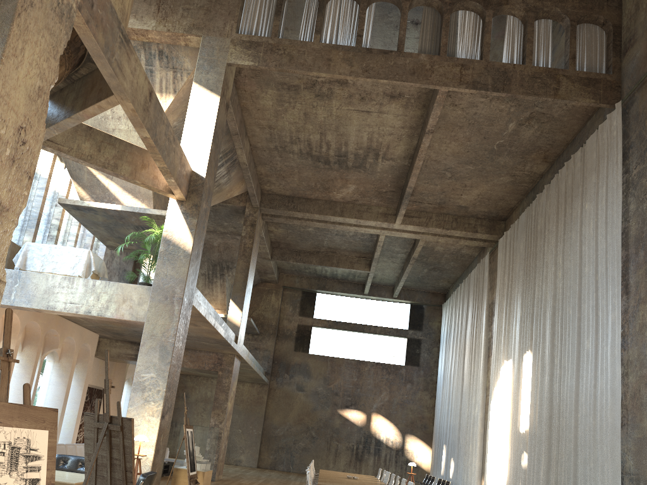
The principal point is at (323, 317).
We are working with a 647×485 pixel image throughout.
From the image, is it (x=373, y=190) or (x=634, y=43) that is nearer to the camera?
(x=634, y=43)

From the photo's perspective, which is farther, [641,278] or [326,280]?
[326,280]

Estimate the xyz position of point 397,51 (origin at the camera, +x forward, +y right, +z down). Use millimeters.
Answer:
(11372, 1520, -5452)

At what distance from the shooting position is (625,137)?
10.7 metres

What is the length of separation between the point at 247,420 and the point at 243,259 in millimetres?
10404

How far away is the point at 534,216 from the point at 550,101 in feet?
13.9

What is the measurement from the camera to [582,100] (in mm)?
11126

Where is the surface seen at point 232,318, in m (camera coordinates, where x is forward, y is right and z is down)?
(17.61, -2.88, 0.03)

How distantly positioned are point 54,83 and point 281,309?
23.4 metres

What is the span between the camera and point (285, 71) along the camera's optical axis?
11338 millimetres

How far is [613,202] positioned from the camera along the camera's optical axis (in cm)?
1059

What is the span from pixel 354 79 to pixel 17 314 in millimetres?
8973

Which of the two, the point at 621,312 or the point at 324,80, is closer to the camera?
the point at 621,312

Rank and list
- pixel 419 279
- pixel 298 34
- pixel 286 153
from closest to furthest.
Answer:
pixel 286 153, pixel 298 34, pixel 419 279

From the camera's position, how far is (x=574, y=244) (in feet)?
39.7

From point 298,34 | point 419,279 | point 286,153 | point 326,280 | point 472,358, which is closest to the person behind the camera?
point 286,153

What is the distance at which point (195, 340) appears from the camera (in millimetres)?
15442

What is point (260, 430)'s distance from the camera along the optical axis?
25826 millimetres

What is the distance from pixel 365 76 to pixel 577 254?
5.86 metres

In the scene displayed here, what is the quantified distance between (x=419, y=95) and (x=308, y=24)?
287 centimetres

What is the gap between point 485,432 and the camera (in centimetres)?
1768

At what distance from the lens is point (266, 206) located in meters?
18.5

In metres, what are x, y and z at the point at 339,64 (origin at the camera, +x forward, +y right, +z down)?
(11.30, 0.33, -5.16)
